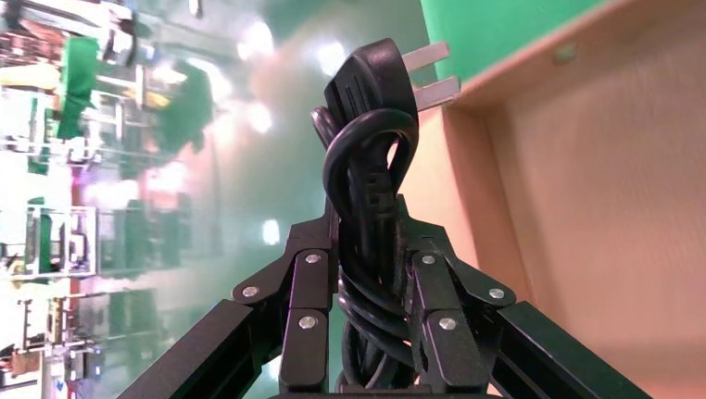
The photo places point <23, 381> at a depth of 153 inches.
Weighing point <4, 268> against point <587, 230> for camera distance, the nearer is point <587, 230>.
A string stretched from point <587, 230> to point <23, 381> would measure 209 inches.
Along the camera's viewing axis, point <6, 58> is 138 inches out.
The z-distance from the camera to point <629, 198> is 11 inches.
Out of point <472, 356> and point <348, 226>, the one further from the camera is point <348, 226>.
